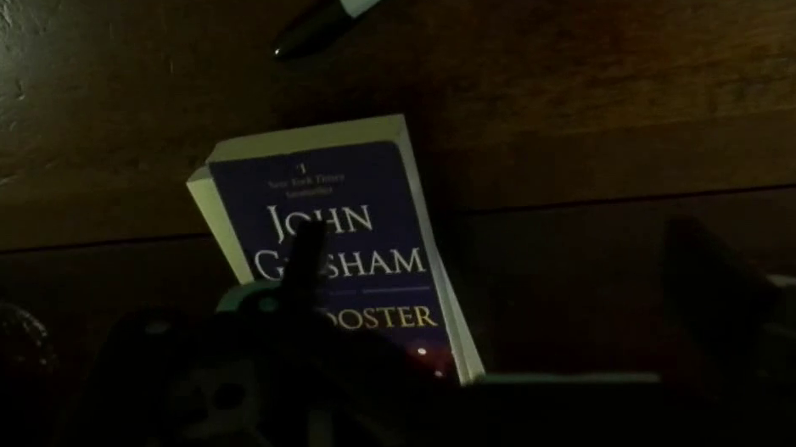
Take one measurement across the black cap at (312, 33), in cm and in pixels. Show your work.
Physical size ≈ 2.1 cm
Edge pixels: (298, 16), (324, 48)
Size in pixels = √((324 − 298)² + (48 − 16)²) = 41 px
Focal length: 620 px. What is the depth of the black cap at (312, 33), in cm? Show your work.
Depth = focal length × physical size / size in pixels = 620 × 2.1 / 41 = 31.8 cm
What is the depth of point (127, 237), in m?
0.440
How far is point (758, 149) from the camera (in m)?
0.299
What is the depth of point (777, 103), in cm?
28.9
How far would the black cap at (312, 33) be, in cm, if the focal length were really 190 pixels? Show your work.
Depth = focal length × physical size / size in pixels = 190 × 2.1 / 41 = 9.7 cm
